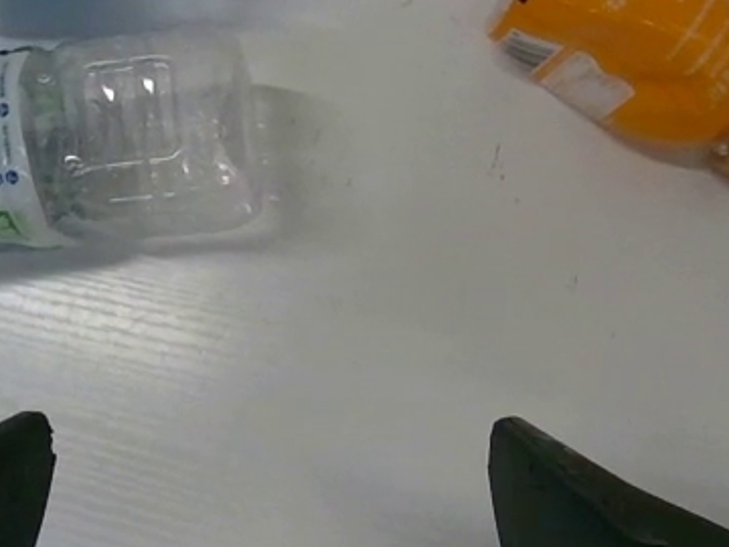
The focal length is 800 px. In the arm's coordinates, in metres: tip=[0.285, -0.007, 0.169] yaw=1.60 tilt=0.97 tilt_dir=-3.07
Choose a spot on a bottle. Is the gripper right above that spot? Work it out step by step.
Bottle: at (102, 138)
Where the gripper would land: (314, 421)
Error right in the picture ≈ -0.067 m
Error up in the picture ≈ 0.094 m
Picture right, in the arm's axes = (cos(yaw), sin(yaw)) = (cos(1.60), sin(1.60)) = (-0.029, 1.000)
Picture up, in the arm's axes = (-sin(yaw), cos(yaw)) = (-1.000, -0.029)
Move = error right · picture right + error up · picture up = -0.067 · (-0.029, 1.000) + 0.094 · (-1.000, -0.029) = (-0.092, -0.070) m
Target = tip + move = (0.285, -0.007) + (-0.092, -0.070) = (0.193, -0.077) m
Length of the move = √((-0.092)² + (-0.070)²) = 0.116 m
Lined up (within 0.02 m)? 0.116 ≥ 0.02, so no
